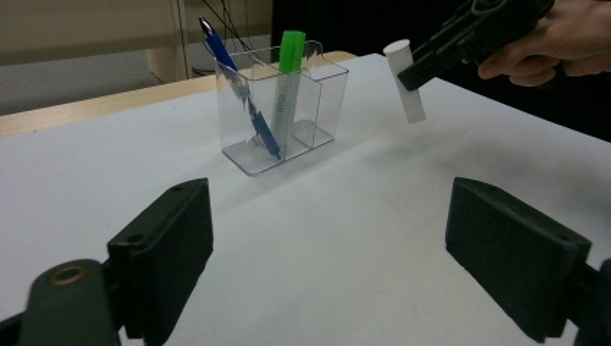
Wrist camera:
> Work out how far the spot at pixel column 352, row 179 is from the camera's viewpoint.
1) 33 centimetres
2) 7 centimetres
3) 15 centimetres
1
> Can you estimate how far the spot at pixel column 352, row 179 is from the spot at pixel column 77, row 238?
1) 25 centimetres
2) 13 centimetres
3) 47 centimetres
1
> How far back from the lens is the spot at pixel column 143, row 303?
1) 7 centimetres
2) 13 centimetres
1
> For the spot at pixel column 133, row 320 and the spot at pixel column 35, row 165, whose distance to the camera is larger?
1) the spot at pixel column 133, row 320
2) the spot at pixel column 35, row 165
2
